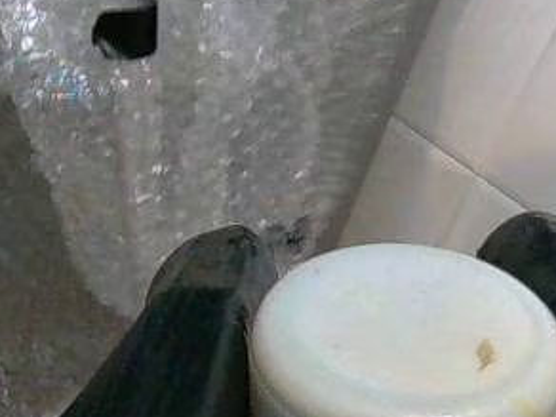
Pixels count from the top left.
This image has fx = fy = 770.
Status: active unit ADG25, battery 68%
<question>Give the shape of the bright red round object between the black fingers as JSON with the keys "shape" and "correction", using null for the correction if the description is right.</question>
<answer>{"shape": "round", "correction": "The object between the black fingers is white, not bright red."}</answer>
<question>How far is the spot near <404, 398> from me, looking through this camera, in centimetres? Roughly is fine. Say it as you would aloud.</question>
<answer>six centimetres</answer>
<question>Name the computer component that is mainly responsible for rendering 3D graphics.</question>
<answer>The GPU (graphics processing unit)</answer>
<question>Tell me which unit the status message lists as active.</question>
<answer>ADG25</answer>
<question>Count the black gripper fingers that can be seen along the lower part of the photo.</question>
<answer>Two fingers</answer>
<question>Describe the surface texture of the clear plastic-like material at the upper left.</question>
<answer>It looks shiny and bumpy, like bubble wrap, with many small bright glints.</answer>
